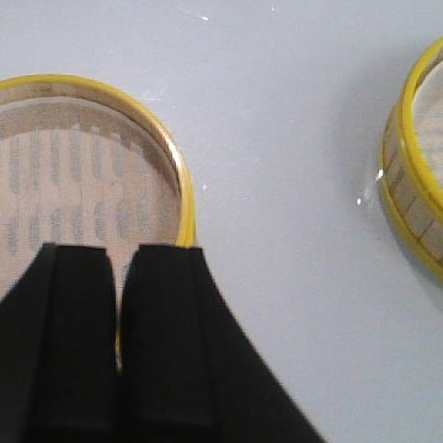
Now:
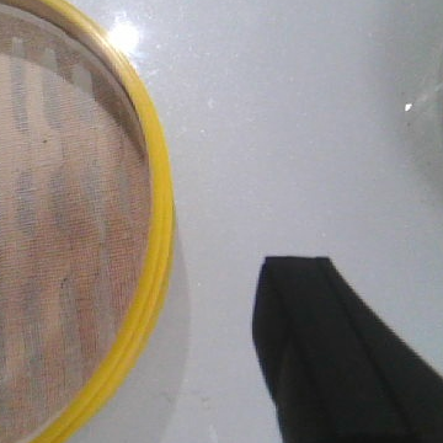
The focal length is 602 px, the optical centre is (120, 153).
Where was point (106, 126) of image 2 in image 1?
[152, 174]
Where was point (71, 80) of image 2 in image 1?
[130, 148]
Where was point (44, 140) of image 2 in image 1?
[112, 183]
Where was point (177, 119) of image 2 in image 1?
[198, 177]
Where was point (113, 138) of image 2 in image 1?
[157, 181]
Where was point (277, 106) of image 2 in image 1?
[264, 170]
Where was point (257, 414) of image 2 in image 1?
hidden
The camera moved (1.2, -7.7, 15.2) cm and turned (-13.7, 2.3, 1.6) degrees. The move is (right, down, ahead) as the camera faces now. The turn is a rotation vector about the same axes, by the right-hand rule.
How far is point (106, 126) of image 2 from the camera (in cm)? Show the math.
Match in image 1: (152, 174)
Lens distortion: small
Corrected for the turn = (152, 174) rotated by (13.7, -2.3, -1.6) degrees = (127, 28)
Disparity in y = 28 - 126 = -98 px
Pixels from centre = 28 - 153 = -125 px
Depth = (focal length * move down - pixels from centre * move ahead) / disparity = (602 * (-7.7) - (-125) * 15.2) / (-98) = (-4635.4 - (-1900)) / (-98) = -2735.4 / (-98) = 27.9 cm
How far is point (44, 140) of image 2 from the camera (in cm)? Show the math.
Match in image 1: (112, 183)
Lens distortion: small
Corrected for the turn = (112, 183) rotated by (13.7, -2.3, -1.6) degrees = (86, 38)
Disparity in y = 38 - 140 = -102 px
Pixels from centre = 38 - 153 = -115 px
Depth = (focal length * move down - pixels from centre * move ahead) / disparity = (602 * (-7.7) - (-115) * 15.2) / (-102) = (-4635.4 - (-1748)) / (-102) = -2887.4 / (-102) = 28.3 cm
